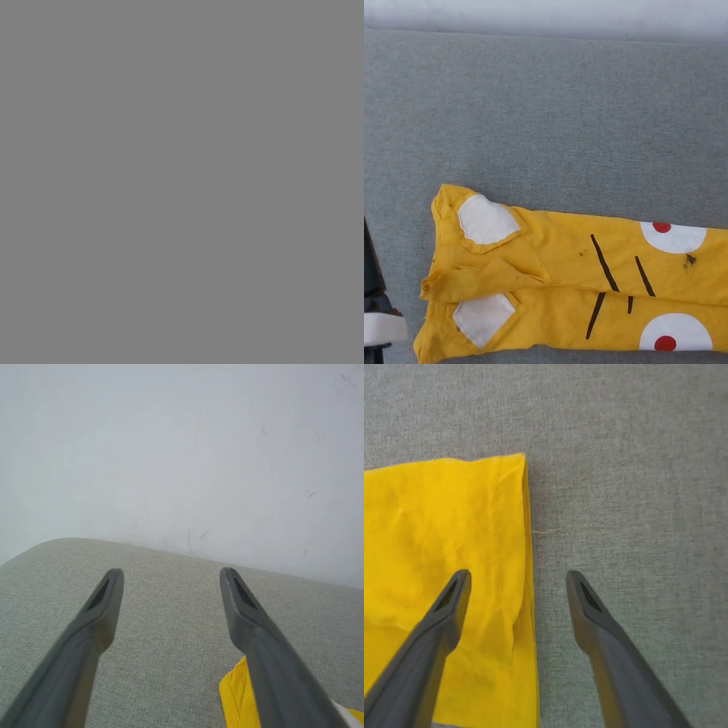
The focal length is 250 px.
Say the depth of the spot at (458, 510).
about 0.121 meters
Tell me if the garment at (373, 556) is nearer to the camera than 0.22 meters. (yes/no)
yes
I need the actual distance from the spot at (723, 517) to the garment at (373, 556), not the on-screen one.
about 0.184 meters
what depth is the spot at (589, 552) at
about 0.131 meters
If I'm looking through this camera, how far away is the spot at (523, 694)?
about 0.120 meters
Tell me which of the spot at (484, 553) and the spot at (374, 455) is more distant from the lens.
the spot at (374, 455)
